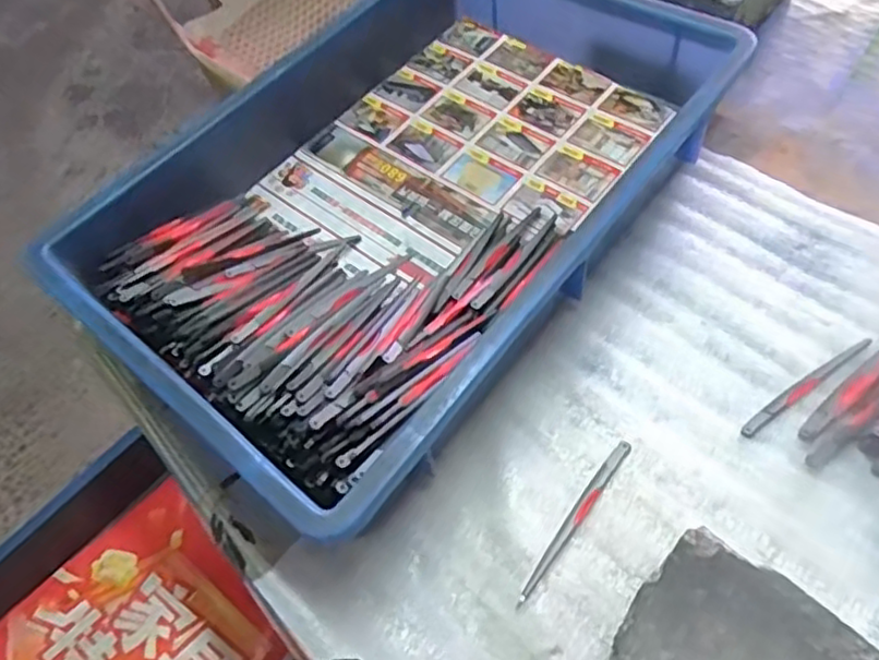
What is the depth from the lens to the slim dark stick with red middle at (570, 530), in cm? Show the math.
Opposite edges: (626, 441), (517, 605)
True size across the view ≈ 10.8 cm
Size in pixels = √((626 - 517)² + (605 - 441)²) = 197 px
Focal length ≈ 700 px
Depth = focal length · true size / size in pixels = 700 · 10.8 / 197 = 38.4 cm
